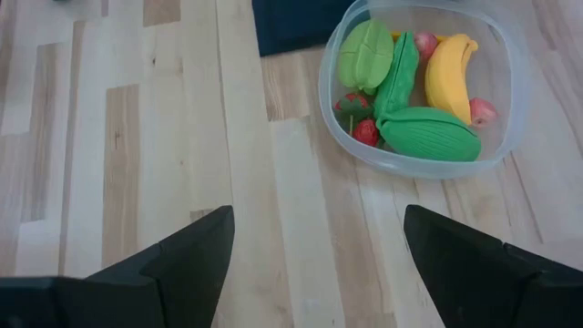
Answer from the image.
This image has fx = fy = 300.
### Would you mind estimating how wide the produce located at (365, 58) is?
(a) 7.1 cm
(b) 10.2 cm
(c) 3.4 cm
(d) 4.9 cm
d

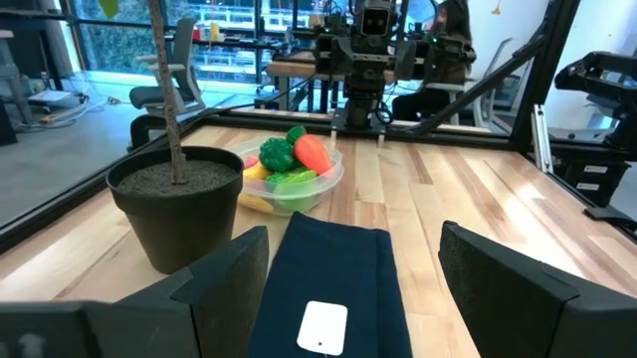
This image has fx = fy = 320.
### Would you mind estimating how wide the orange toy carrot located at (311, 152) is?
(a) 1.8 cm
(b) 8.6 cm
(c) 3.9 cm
c

